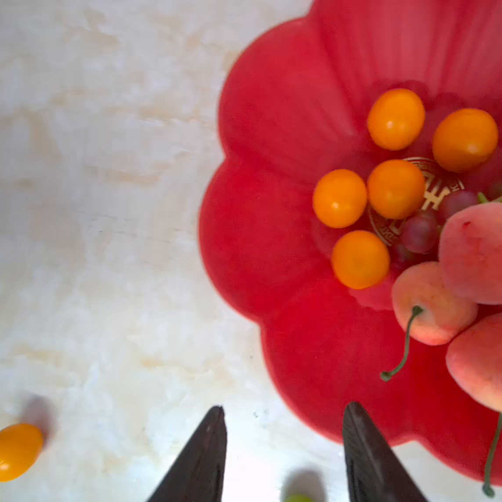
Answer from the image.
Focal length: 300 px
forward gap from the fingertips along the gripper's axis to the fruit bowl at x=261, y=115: 13 cm.
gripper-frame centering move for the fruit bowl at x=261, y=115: 1 cm to the left, then 8 cm up.
